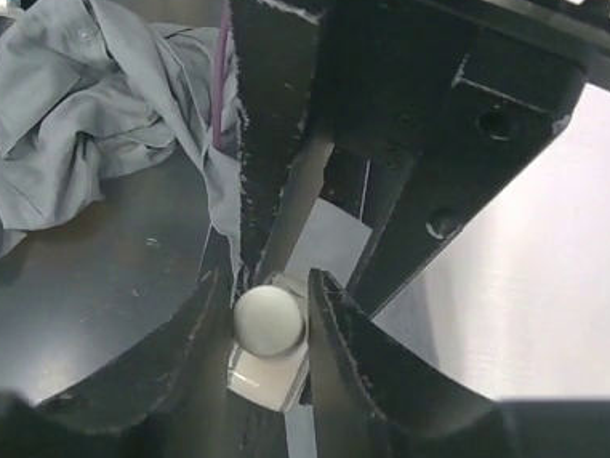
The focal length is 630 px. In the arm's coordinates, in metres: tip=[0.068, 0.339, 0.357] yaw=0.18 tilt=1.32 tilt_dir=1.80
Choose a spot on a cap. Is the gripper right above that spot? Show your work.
Cap: at (271, 321)
Where the gripper would land: (268, 288)
Offset right in the image ~ 0.002 m
Offset up in the image ~ -0.010 m
Image right, in the arm's axes = (cos(yaw), sin(yaw)) = (cos(0.18), sin(0.18)) = (0.984, 0.179)
Image up, in the arm's axes = (-sin(yaw), cos(yaw)) = (-0.179, 0.984)
Move = offset right * image right + offset up * image up = 0.002 * (0.984, 0.179) + (-0.010) * (-0.179, 0.984) = (0.004, -0.009) m
Goal = tip + move = (0.068, 0.339) + (0.004, -0.009) = (0.072, 0.330) m
Length of the move = sqrt(0.004**2 + (-0.009)**2) = 0.010 m
Lined up (within 0.02 m)? 0.010 < 0.02, so yes
